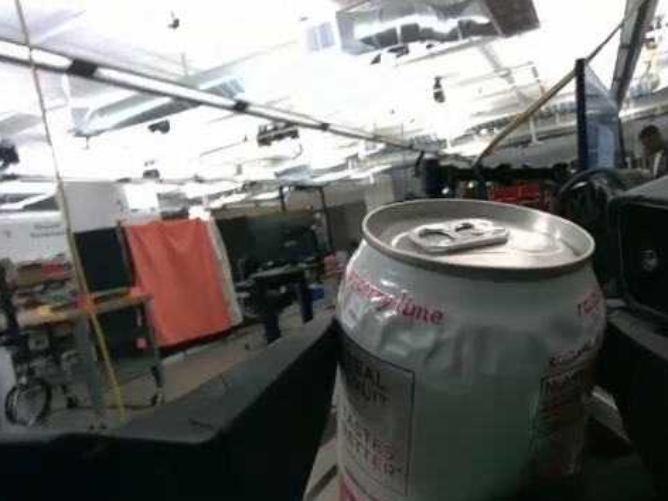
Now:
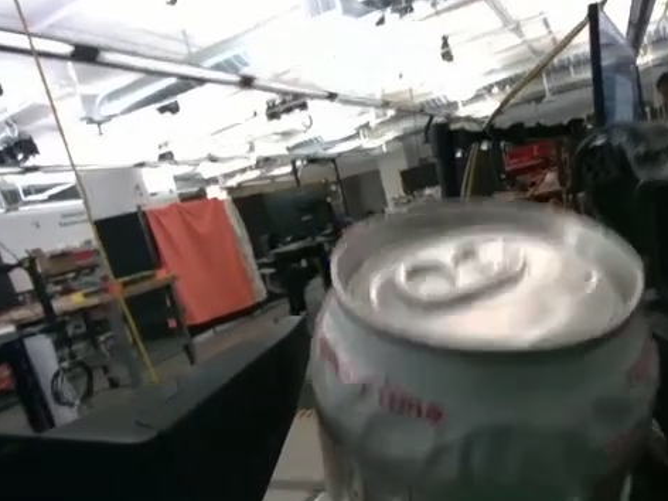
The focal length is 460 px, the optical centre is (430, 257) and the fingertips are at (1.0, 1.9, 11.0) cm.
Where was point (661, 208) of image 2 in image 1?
[624, 224]
